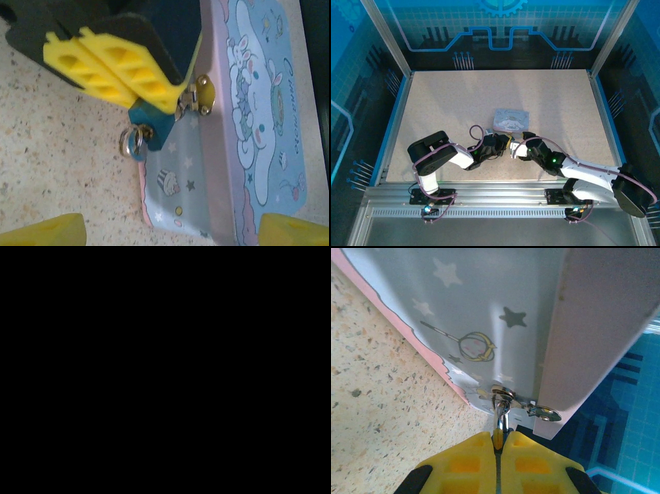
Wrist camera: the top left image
The approach depth from the fingertips to the padlock at column 151, row 120 is about 3.9 centimeters.
The TCP must translate sideways to align with the padlock at column 151, row 120, by 0.9 centimeters left.
